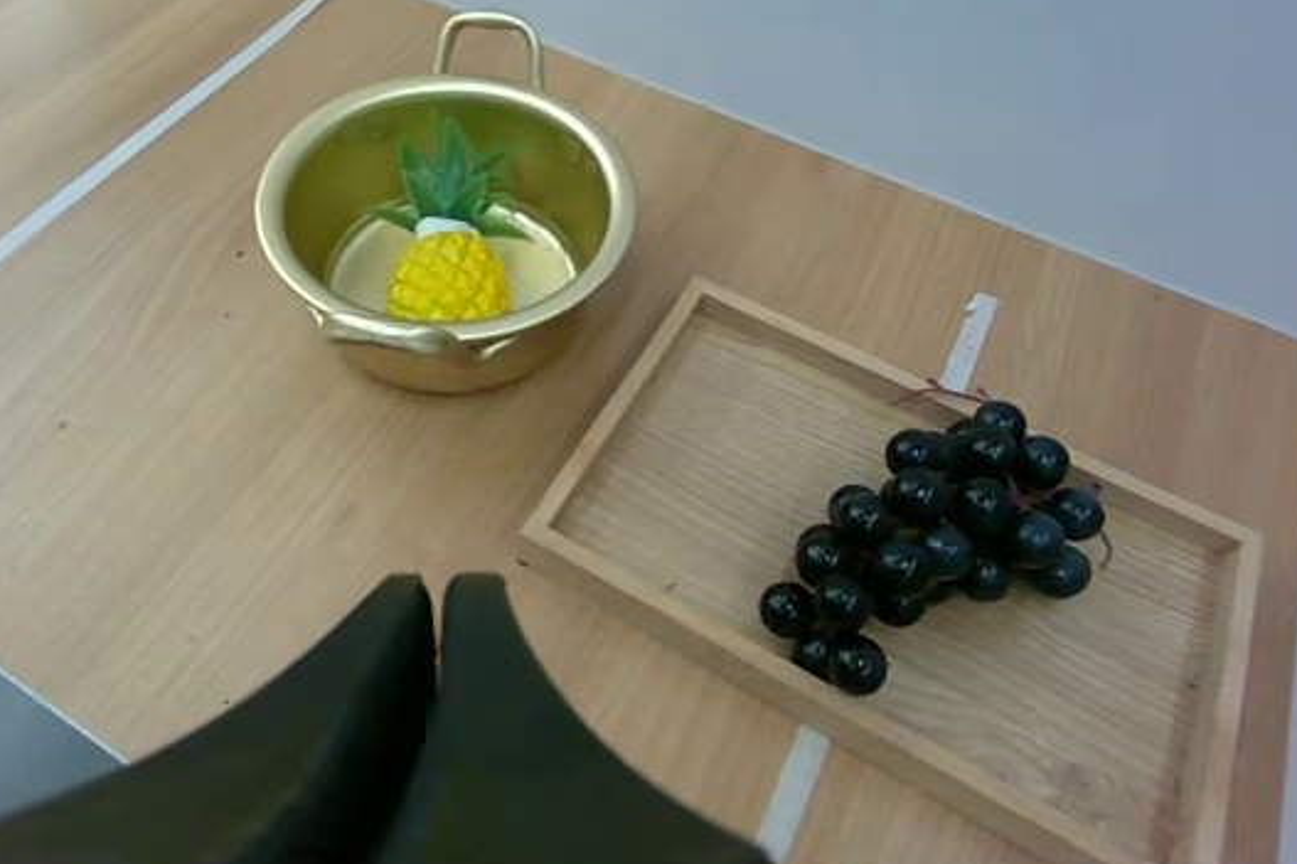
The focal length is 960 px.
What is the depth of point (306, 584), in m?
0.382
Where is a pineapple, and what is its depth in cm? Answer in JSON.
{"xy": [449, 276], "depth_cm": 40.6}
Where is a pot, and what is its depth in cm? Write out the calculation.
Pixel: (333, 166)
Endpoints: (360, 89), (551, 355)
Size in the image = √((551 - 360)² + (355 - 89)²) = 327 px
Actual size ≈ 16.0 cm
Distance = focal length × actual size / size in the image = 960 × 16.0 / 327 = 47.0 cm
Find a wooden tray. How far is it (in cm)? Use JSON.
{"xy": [1071, 724], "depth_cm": 35.2}
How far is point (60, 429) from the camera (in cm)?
42.1
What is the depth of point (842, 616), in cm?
32.8
